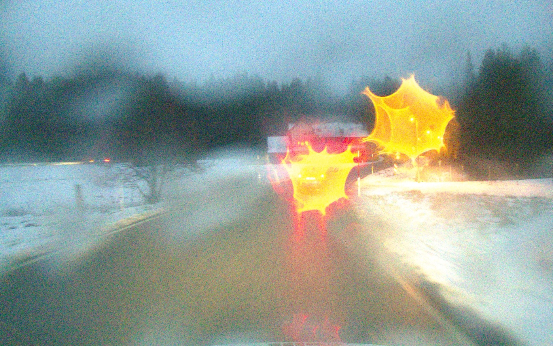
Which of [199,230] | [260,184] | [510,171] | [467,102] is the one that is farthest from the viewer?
[467,102]

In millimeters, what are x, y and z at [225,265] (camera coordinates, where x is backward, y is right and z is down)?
(-7599, -909, 1474)

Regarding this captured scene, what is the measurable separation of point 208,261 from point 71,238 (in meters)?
4.03

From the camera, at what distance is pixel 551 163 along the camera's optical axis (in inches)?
2632

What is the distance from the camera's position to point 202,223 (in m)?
12.7

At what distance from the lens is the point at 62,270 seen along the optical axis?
6945mm

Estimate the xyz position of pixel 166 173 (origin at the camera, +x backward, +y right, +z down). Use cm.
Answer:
(-3611, -891, 22)

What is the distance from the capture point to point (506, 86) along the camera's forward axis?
2851 inches

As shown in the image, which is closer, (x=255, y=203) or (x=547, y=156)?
(x=255, y=203)

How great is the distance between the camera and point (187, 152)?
3444cm

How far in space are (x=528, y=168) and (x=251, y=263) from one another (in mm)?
51630

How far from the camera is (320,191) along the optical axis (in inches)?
1003

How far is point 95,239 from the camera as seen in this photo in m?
10.5

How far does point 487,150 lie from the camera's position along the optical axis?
60840 millimetres

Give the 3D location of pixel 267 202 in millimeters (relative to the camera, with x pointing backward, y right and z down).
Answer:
(-19358, -556, 1280)

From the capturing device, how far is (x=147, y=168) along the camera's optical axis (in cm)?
3674

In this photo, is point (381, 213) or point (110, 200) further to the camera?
point (110, 200)

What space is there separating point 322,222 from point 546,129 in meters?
76.1

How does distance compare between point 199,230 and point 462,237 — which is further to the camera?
point 199,230

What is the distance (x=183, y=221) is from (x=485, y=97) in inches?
2775

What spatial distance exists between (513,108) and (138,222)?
71871 mm

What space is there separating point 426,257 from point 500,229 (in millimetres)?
3212

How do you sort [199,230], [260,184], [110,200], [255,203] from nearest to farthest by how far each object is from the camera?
[199,230] → [255,203] → [260,184] → [110,200]
